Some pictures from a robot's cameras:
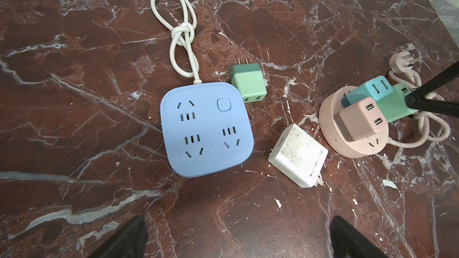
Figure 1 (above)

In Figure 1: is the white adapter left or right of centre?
Right.
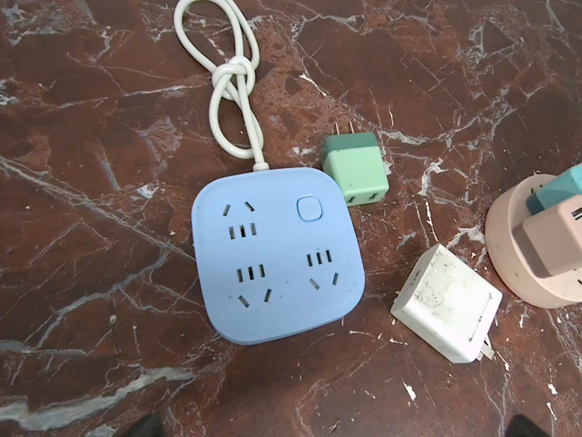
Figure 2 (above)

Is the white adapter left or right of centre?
Right.
